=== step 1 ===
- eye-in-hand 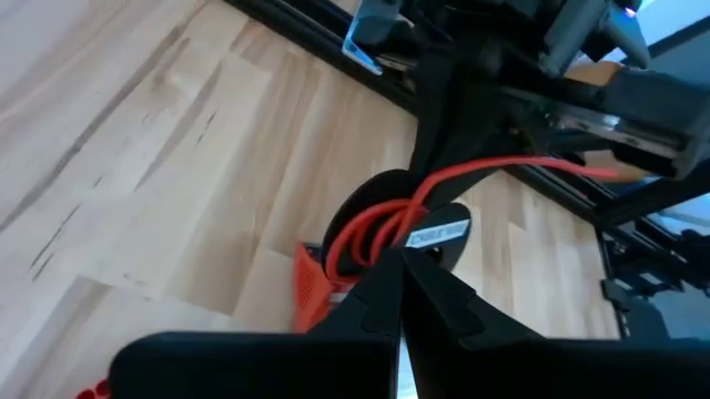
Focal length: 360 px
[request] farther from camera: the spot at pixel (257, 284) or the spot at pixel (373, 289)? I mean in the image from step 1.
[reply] spot at pixel (257, 284)
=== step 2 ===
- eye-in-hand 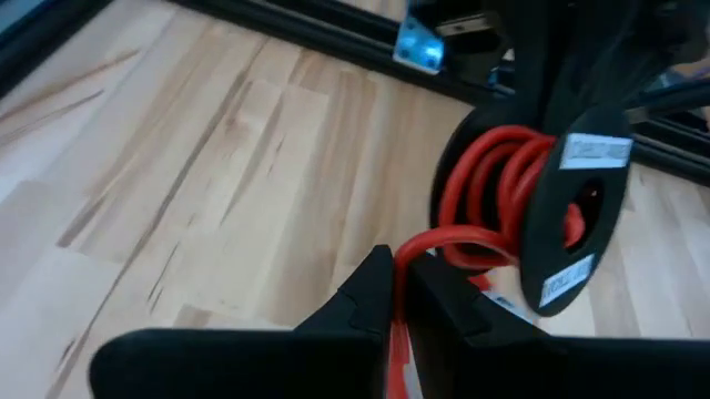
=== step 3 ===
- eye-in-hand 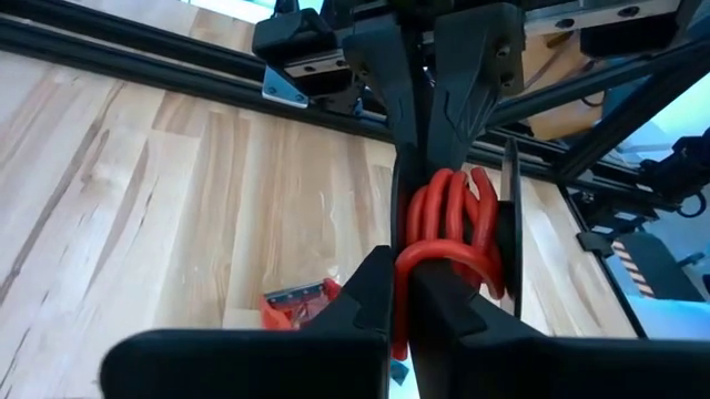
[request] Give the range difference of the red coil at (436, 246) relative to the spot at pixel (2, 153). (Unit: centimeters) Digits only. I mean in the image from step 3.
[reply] -17.1
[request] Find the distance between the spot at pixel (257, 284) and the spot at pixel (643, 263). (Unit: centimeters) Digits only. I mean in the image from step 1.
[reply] 62.4
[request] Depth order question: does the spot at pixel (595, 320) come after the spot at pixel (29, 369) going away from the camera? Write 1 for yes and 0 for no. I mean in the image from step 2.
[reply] 1
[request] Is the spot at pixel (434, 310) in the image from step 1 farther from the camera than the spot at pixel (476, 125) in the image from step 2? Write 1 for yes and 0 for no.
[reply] 0
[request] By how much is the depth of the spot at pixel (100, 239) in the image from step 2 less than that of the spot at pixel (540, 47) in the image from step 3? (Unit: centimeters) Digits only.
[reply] 92.9
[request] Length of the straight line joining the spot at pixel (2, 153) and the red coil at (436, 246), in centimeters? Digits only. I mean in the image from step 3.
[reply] 33.4
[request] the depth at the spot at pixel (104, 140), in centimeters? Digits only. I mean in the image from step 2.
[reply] 26.8
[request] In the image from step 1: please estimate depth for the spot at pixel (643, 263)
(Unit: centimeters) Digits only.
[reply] 57.3
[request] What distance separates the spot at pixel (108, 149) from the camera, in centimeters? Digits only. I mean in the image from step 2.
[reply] 26.5
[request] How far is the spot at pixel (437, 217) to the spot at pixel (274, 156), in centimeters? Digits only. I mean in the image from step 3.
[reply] 28.4
